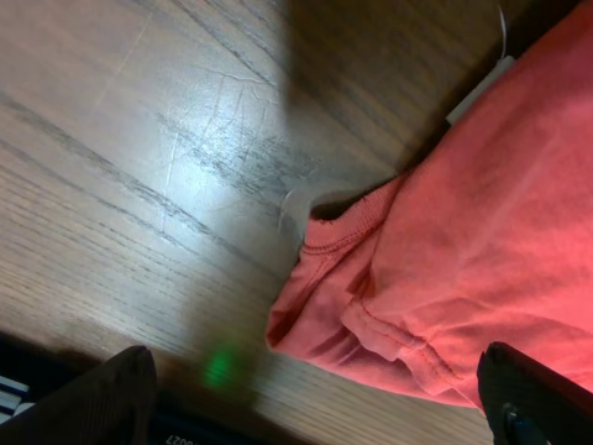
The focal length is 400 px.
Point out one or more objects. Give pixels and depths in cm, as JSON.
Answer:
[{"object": "shirt", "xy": [512, 235], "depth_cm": 15.8}]

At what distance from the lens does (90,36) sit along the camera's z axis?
0.151m

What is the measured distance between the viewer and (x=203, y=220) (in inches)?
7.45

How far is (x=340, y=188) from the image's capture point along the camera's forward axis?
0.581 feet

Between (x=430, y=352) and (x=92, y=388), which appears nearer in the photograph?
(x=92, y=388)

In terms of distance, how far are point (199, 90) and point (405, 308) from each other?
12.4cm

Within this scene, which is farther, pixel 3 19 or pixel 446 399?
pixel 446 399

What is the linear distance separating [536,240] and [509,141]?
0.049 metres

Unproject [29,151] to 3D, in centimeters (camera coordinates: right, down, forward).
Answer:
(-11.4, -3.0, 17.6)

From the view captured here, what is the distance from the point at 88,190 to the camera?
0.604 ft

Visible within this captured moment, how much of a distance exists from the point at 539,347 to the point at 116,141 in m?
0.215

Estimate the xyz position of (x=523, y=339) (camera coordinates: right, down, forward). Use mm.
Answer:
(109, 56, 186)

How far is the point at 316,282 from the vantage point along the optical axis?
18.9 centimetres

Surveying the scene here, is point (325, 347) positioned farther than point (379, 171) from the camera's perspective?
Yes

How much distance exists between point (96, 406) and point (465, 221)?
5.16 inches

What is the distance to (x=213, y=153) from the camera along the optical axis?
0.172m

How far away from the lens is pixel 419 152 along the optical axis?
167mm

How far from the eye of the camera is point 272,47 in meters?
0.149
